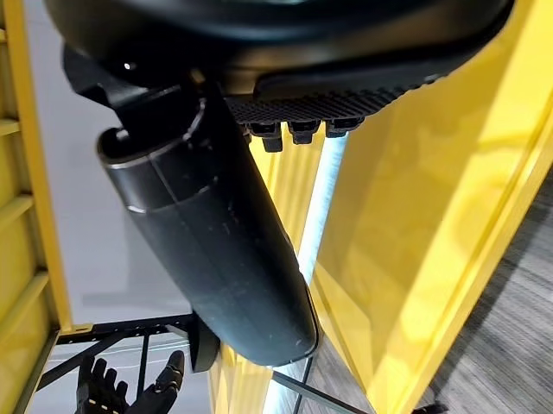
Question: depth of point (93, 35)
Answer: 48 millimeters

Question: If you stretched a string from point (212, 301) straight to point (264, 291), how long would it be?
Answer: 14 millimeters

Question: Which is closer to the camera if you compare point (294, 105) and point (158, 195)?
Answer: point (158, 195)

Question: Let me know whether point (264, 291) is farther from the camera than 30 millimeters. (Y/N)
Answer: Y

